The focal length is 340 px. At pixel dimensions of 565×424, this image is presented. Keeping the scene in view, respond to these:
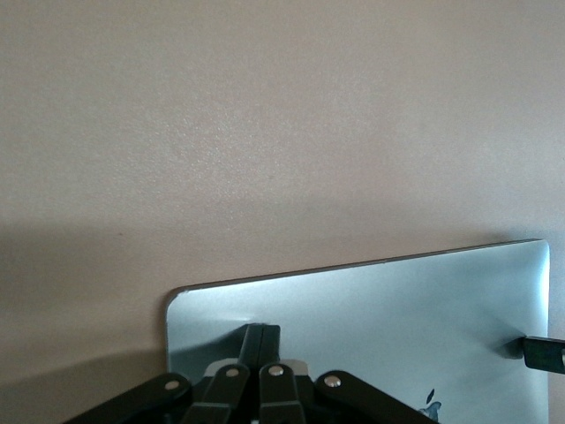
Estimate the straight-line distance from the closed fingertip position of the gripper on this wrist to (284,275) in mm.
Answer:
35

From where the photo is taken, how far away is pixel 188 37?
151 mm

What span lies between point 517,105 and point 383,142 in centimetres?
14.5

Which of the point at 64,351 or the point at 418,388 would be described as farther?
the point at 418,388

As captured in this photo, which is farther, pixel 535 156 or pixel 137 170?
pixel 535 156

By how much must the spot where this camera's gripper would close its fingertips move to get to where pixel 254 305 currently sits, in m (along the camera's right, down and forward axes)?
(-0.004, -0.019, 0.001)

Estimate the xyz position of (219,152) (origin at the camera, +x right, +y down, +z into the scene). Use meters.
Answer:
(-0.031, -0.029, 0.159)

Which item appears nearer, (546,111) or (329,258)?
(329,258)

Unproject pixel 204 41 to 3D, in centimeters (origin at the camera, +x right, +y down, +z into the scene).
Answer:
(-3.7, -7.9, 15.4)

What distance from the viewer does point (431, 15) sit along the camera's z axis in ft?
0.721

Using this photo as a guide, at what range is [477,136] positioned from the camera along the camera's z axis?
0.804 ft

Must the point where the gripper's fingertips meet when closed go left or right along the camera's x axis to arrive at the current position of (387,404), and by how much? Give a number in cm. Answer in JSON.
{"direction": "right", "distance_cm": 4.0}

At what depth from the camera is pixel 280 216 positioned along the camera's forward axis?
0.175 metres

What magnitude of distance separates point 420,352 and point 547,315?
154mm

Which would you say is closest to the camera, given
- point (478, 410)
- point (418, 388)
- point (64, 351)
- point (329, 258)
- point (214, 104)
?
point (64, 351)

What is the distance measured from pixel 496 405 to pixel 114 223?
11.67 inches

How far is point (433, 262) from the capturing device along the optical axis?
0.222 meters

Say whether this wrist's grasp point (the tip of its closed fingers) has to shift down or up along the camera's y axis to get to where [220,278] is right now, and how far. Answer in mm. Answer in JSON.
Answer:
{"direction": "up", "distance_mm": 33}

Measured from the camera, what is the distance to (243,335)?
0.533 feet

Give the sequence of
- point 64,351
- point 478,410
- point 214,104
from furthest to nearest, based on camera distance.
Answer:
1. point 478,410
2. point 214,104
3. point 64,351

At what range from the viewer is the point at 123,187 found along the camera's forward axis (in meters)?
0.141

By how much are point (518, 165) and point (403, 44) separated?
0.473 feet

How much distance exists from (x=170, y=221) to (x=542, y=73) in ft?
1.041

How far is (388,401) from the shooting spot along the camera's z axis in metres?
0.099

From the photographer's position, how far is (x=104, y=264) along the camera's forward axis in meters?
0.139

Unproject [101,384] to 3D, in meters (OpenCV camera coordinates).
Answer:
(-0.076, 0.069, 0.139)

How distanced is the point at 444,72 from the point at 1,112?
0.790 ft
